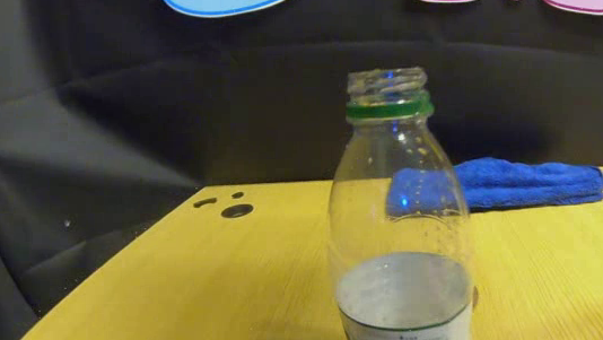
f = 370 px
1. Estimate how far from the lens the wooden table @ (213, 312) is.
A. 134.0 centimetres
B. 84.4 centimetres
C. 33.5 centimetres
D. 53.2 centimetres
C.
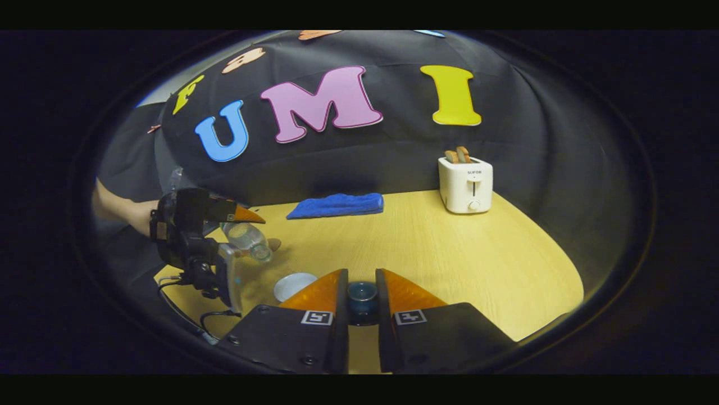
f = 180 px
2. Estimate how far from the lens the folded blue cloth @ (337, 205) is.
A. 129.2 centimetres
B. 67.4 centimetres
B.
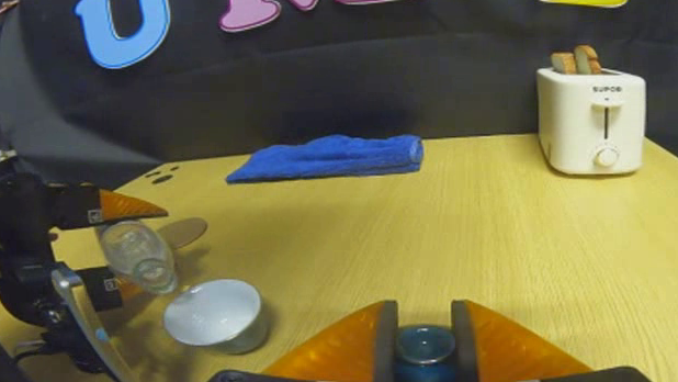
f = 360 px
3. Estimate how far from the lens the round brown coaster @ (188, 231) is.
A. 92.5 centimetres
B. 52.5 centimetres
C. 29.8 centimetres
B.
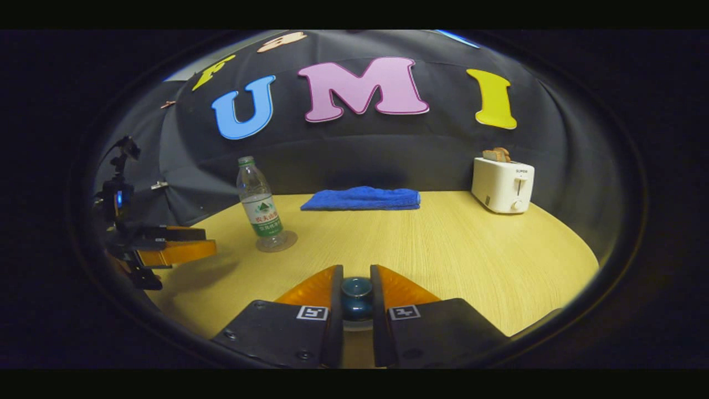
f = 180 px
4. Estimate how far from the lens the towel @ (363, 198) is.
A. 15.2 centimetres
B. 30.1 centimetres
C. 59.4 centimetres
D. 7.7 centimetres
C.
